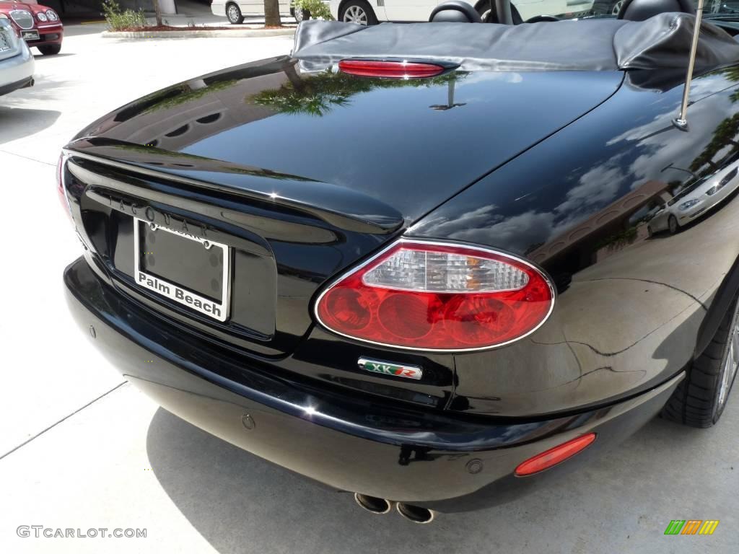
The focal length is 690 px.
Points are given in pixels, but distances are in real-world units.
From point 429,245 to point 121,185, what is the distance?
89cm

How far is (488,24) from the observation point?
2668 mm

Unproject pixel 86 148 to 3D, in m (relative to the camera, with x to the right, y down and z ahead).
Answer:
(-0.80, -0.36, 1.94)

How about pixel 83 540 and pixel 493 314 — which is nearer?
pixel 493 314

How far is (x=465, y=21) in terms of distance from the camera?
10.6 feet

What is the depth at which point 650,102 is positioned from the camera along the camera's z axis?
187cm

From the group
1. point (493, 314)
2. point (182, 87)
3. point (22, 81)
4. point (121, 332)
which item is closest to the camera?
point (493, 314)

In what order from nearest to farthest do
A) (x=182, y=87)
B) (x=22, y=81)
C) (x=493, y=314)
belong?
(x=493, y=314), (x=182, y=87), (x=22, y=81)

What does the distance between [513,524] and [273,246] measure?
113 centimetres

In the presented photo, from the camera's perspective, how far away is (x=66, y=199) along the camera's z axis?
84.7 inches

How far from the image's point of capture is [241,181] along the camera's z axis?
1.53 m

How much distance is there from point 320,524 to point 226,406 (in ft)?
2.07

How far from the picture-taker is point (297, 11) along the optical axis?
1578 centimetres

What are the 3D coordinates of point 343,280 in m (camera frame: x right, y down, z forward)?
(-0.05, 0.01, 1.42)

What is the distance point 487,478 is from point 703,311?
0.81 meters

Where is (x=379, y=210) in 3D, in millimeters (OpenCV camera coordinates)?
(20, -135, 1407)

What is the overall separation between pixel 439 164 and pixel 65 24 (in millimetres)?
23683

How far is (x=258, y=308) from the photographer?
161 cm

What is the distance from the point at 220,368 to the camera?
1653 mm

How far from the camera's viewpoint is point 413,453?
1.42 m

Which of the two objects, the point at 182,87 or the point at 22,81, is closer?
the point at 182,87

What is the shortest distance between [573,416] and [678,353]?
449 mm

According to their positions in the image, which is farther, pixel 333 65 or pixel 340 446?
pixel 333 65
